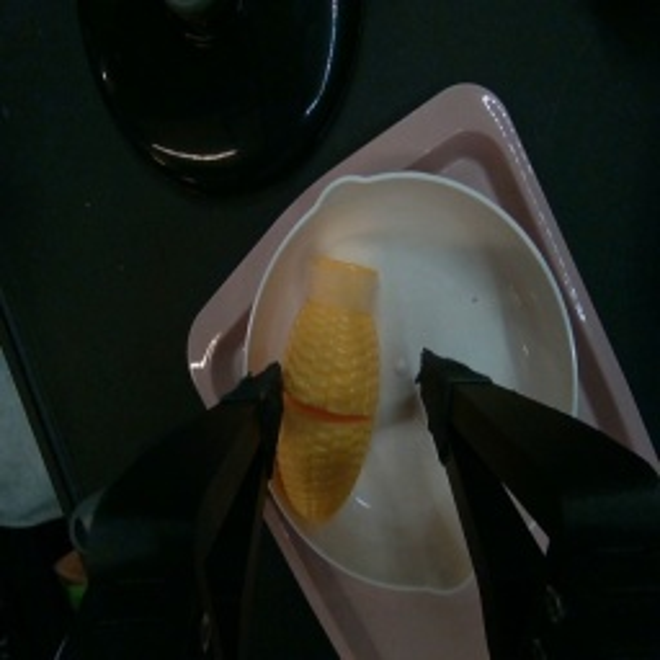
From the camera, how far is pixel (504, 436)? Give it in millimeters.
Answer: Maybe 90 millimeters.
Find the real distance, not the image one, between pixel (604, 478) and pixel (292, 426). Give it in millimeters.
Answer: Somewhere around 105 millimeters.
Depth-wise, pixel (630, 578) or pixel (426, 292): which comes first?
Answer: The closer one is pixel (630, 578).
